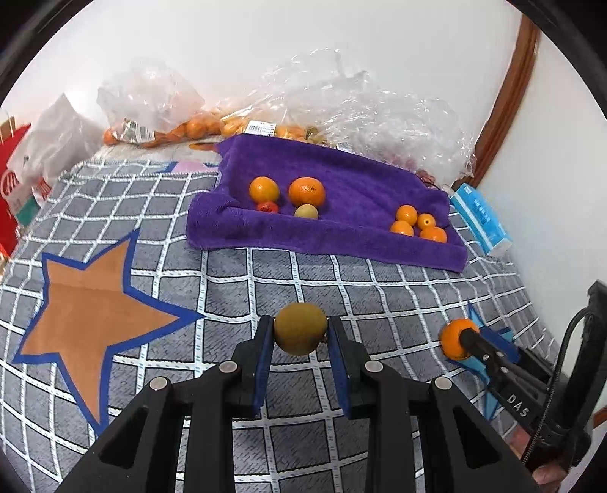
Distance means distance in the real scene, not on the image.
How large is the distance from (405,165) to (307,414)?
45.8 centimetres

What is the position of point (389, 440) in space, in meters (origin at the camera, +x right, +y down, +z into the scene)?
(0.023, 0.045, 0.043)

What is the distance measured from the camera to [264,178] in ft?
0.79

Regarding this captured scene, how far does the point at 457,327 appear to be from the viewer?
7.03 inches

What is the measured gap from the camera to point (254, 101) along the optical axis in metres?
0.34

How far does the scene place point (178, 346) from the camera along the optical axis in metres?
0.14

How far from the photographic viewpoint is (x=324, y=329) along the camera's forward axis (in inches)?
4.30

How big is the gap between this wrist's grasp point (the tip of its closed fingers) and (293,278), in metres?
0.08

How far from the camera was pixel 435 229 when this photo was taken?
272mm

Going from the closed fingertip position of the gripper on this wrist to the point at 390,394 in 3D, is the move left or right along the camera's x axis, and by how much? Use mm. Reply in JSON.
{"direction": "right", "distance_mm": 29}

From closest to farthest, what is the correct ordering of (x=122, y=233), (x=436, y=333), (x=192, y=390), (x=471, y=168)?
(x=192, y=390), (x=122, y=233), (x=436, y=333), (x=471, y=168)

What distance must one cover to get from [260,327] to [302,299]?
0.09 m

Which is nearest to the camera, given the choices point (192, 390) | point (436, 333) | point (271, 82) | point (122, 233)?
point (192, 390)

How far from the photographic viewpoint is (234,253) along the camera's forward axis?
207mm

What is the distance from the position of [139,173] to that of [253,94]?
24.4cm

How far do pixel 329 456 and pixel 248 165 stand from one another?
1.053 feet

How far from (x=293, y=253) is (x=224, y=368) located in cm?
16.0

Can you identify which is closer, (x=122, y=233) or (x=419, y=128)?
(x=122, y=233)

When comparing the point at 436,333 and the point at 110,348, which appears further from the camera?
the point at 436,333

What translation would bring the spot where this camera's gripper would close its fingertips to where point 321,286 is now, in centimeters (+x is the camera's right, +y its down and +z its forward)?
(2.0, -1.4, 7.9)

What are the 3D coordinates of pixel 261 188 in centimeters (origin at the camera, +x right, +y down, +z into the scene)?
(-4.0, -7.9, 23.5)

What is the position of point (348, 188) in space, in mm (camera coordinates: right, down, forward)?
(75, -114, 337)

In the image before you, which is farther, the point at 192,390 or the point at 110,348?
the point at 110,348

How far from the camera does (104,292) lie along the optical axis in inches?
5.56

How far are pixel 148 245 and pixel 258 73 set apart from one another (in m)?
0.40

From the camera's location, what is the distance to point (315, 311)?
0.11 metres

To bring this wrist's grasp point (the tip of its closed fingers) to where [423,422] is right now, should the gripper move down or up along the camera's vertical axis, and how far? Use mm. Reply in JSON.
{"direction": "down", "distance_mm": 20}
